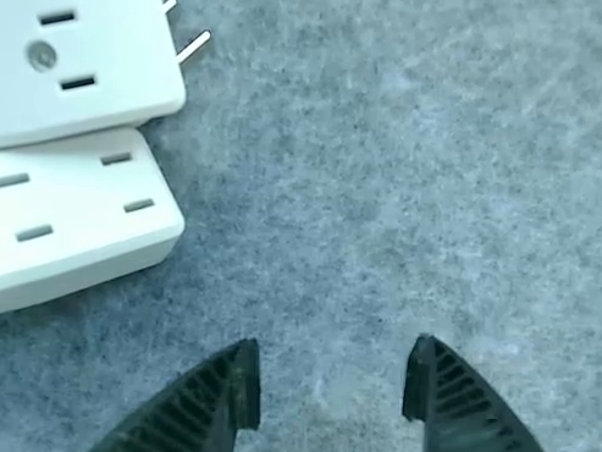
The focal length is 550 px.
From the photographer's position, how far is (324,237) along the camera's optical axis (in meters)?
0.165

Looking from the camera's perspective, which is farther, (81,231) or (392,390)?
(392,390)

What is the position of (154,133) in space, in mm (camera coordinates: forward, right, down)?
(163, -43, -27)

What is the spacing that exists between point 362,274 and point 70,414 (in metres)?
0.092

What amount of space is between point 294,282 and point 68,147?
2.79 inches

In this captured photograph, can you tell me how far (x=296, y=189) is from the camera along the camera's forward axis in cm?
16.5

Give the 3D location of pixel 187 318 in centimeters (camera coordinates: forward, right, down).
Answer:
(15.9, -3.3, 2.7)

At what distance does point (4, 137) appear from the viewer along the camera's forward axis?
0.119 metres

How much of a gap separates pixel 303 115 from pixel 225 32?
34 millimetres

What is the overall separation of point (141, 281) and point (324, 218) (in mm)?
56

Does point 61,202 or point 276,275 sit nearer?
point 61,202

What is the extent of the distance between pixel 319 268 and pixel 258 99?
5.4 cm

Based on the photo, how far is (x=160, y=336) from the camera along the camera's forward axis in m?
0.157

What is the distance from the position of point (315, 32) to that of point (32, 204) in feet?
0.317

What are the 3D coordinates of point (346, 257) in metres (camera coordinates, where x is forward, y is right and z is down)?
(0.165, 0.014, 0.009)

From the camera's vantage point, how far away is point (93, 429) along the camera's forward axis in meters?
0.153

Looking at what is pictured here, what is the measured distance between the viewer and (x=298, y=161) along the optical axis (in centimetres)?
16.6

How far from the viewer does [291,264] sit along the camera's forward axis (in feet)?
0.534

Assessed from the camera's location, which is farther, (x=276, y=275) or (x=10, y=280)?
(x=276, y=275)

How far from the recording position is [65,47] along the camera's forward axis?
4.71 inches

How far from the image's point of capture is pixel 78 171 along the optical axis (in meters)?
0.126
